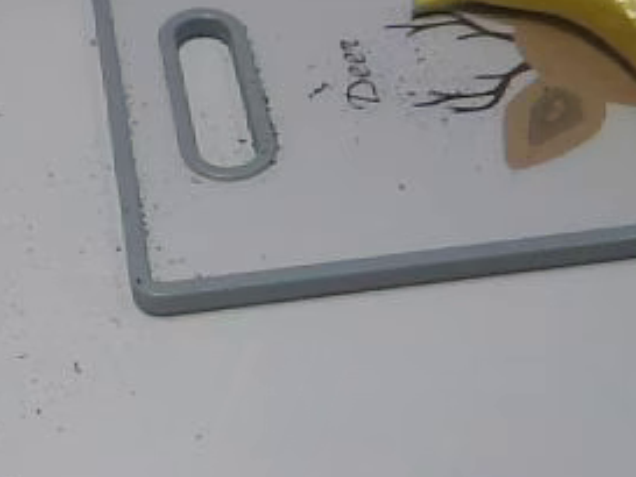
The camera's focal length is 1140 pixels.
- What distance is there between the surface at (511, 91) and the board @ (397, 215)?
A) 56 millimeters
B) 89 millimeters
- B) 89 millimeters
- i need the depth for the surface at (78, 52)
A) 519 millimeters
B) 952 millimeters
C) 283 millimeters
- A) 519 millimeters
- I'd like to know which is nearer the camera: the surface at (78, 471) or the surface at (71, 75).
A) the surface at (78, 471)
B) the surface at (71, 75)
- A) the surface at (78, 471)
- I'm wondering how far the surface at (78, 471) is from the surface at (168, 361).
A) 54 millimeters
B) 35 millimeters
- A) 54 millimeters
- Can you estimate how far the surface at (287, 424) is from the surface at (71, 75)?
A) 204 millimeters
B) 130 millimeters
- A) 204 millimeters
